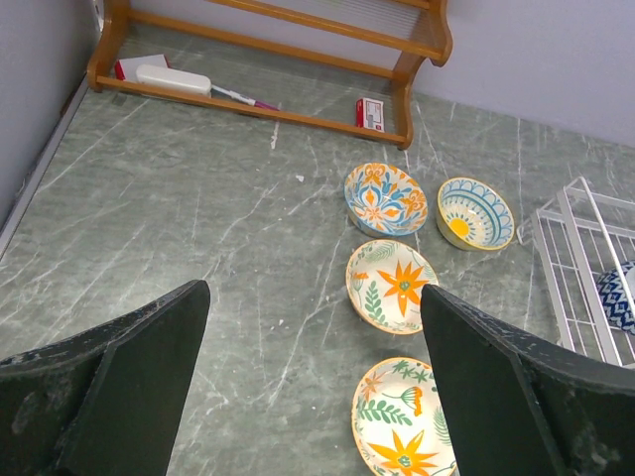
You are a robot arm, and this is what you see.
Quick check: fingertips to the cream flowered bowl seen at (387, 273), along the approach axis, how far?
about 8.5 inches
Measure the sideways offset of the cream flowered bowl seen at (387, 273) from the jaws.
right by 3.5 inches
